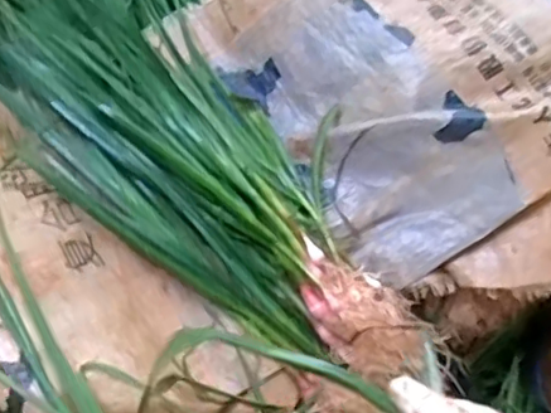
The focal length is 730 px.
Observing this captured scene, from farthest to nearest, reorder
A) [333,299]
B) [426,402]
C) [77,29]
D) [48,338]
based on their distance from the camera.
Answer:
[77,29]
[333,299]
[48,338]
[426,402]

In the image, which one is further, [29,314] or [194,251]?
[194,251]

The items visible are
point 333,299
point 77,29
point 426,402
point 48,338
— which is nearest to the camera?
point 426,402

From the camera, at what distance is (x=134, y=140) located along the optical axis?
0.67 meters

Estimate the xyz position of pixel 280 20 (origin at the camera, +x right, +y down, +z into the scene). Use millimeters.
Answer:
(5, -186, 731)

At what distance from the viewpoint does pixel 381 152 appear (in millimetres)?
687

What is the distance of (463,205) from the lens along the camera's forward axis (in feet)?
2.25

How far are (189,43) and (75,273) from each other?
0.29 meters

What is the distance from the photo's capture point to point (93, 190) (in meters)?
0.66

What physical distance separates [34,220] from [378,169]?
318 mm

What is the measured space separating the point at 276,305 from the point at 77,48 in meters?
0.32

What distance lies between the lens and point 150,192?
0.68 m

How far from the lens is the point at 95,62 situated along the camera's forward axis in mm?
708

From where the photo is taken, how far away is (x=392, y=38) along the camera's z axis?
0.69 meters

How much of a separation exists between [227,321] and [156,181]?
14.4cm

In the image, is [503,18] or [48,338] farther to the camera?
[503,18]

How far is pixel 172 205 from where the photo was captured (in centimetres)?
67.1

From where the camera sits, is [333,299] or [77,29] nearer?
[333,299]

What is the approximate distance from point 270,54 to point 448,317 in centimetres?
31.8

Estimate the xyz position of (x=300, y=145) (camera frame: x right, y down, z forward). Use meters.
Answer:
(0.024, -0.060, 0.715)

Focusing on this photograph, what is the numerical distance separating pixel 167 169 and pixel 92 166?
0.07 m

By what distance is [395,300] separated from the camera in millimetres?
684

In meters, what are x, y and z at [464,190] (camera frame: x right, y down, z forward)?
(0.173, -0.014, 0.683)
